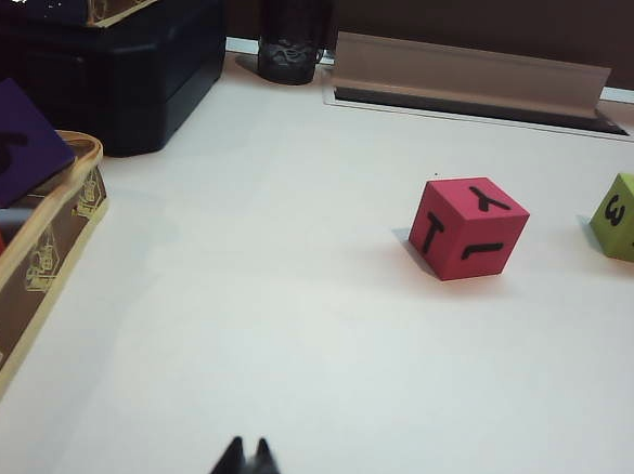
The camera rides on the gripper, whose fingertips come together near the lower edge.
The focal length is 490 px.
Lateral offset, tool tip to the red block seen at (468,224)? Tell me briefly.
Should be 11.6cm to the right.
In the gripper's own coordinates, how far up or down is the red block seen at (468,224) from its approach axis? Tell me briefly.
Move the gripper 5.1cm down.
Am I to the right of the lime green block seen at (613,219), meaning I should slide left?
no
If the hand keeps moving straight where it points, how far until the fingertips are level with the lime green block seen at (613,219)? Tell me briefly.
Something like 29.4cm.
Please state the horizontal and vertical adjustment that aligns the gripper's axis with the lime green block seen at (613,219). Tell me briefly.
Move 25.6cm to the right and 8.0cm down.
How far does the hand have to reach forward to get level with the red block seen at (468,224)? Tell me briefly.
Approx. 22.0cm.
